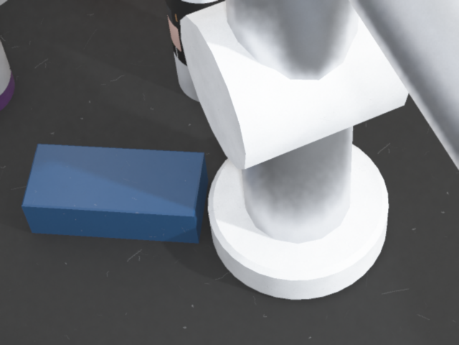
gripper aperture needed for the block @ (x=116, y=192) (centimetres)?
6.6cm.
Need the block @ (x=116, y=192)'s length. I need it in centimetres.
13.0cm.
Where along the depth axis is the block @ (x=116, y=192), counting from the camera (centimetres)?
79.9cm.
